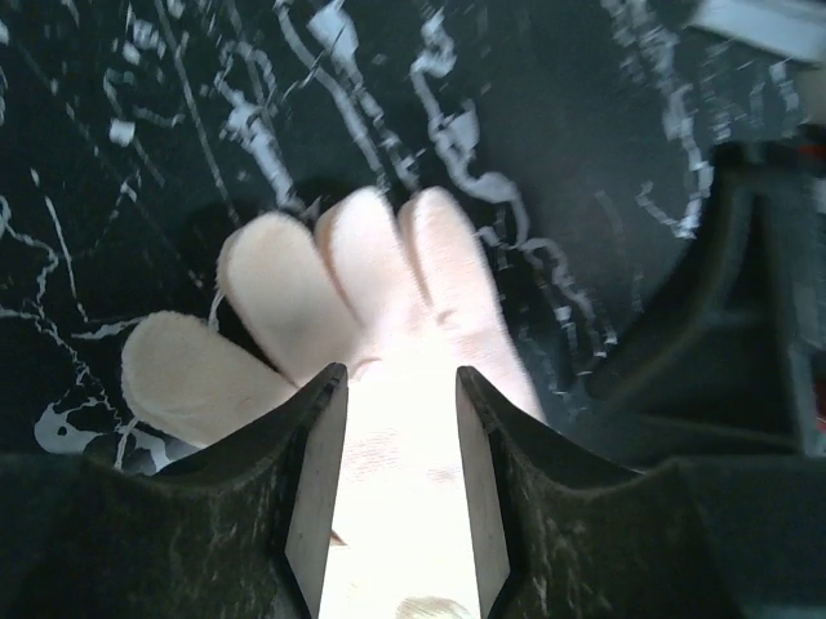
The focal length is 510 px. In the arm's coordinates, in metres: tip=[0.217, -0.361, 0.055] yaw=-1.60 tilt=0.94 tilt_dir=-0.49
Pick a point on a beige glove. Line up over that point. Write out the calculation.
Beige glove: pixel (391, 302)
Going straight down, the gripper lands at: (355, 363)
Gap right in the picture ≈ 0.014 m
Gap up in the picture ≈ 0.021 m
Picture right, in the arm's axes = (cos(yaw), sin(yaw)) = (cos(-1.60), sin(-1.60)) = (-0.029, -1.000)
Picture up, in the arm's axes = (-sin(yaw), cos(yaw)) = (1.000, -0.029)
Move = gap right × picture right + gap up × picture up = 0.014 × (-0.029, -1.000) + 0.021 × (1.000, -0.029) = (0.021, -0.015) m
New position = tip + move = (0.217, -0.361) + (0.021, -0.015) = (0.238, -0.376) m
Length of the move = √(0.021² + (-0.015)²) = 0.026 m
Lined up before moving (within 0.02 m)? 0.026 ≥ 0.02, so no
